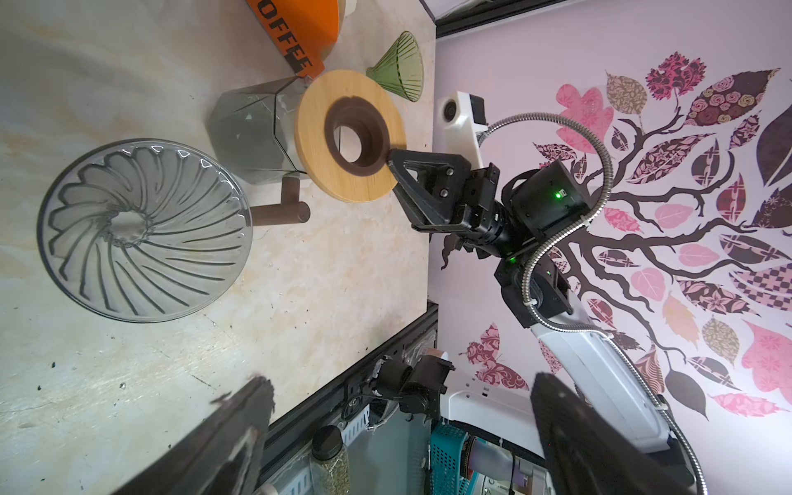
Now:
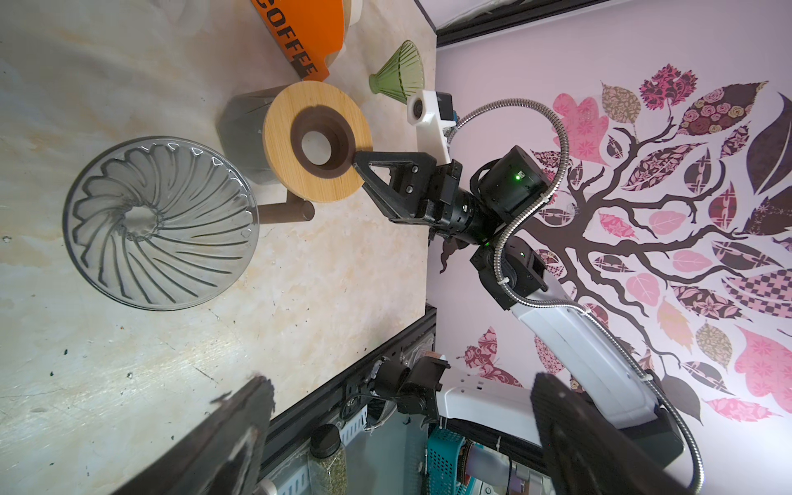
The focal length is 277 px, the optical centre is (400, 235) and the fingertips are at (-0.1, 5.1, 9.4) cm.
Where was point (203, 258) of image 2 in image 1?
[194, 264]
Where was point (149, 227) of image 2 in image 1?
[139, 232]
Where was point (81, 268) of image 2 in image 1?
[59, 281]
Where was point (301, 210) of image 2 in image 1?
[296, 211]
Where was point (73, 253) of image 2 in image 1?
[50, 267]
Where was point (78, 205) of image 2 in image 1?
[53, 215]
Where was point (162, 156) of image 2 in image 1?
[146, 159]
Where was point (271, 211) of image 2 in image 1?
[266, 213]
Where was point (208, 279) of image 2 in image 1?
[199, 286]
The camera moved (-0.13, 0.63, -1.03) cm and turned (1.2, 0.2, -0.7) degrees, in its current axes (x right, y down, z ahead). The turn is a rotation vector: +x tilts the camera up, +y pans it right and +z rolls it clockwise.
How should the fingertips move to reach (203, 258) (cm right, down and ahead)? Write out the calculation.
Match in image 1: (194, 264)
Lens distortion: small
Without the rotation = (194, 264) rotated by (-1.2, -0.2, 0.7) degrees = (192, 267)
Disparity in x = 192 - 203 = -11 px
Pixels from centre = 192 - 400 = -208 px
Depth = (focal length · move right - pixels from centre · move ahead) / disparity = (277 · (-0.13) - (-208) · (-1.03)) / (-11) = (-36.01 - 214.24) / (-11) = -250.25 / (-11) = 22.8 cm
Right of the camera ≈ -16.4 cm
Down from the camera ≈ 1.7 cm
Offset = (right, down, depth) - fingertips = (-16.4, 1.7, 22.8) - (-0.1, 5.1, 9.4) = (-16.3, -3.4, 13.4) cm
Between the fingers? no
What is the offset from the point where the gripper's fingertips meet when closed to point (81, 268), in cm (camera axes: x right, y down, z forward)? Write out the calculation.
Match in image 1: (59, 281)
Lens distortion: small
Without the rotation = (59, 281) rotated by (-1.2, -0.2, 0.7) degrees = (55, 283)
Disparity in x = 55 - 81 = -26 px
Pixels from centre = 55 - 400 = -345 px
Depth = (focal length · move right - pixels from centre · move ahead) / disparity = (277 · (-0.13) - (-345) · (-1.03)) / (-26) = (-36.01 - 355.35) / (-26) = -391.36 / (-26) = 15.1 cm
Right of the camera ≈ -17.5 cm
Down from the camera ≈ 1.7 cm
Offset = (right, down, depth) - fingertips = (-17.5, 1.7, 15.1) - (-0.1, 5.1, 9.4) = (-17.4, -3.4, 5.7) cm
Between the fingers? no
